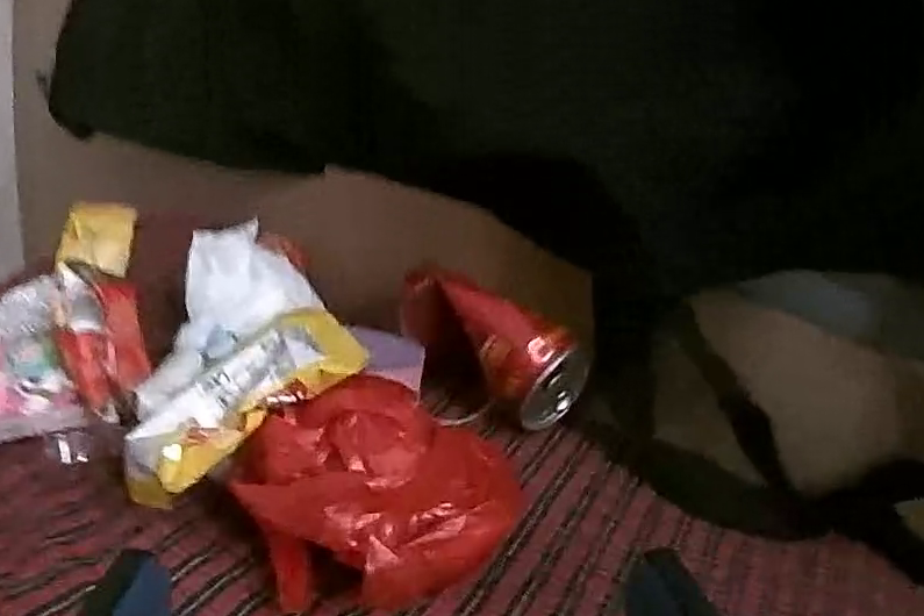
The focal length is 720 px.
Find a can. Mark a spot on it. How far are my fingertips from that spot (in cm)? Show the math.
Where the fingertips would meet: at (402, 561), depth ≈ 12.9 cm
Can: at (534, 369), depth ≈ 33.9 cm
Ahead = object depth - fingertip depth = 33.9 - 12.9 = 21.0 cm
Right of the fingertips ≈ 6.5 cm
Down from the fingertips ≈ -3.5 cm
Total distance = √(ahead² + right² + down²) = √(21.0² + 6.5² + (-3.5)²) = 22.3 cm
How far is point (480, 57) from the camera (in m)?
0.331
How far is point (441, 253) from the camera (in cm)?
42.6
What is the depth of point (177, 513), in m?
0.294
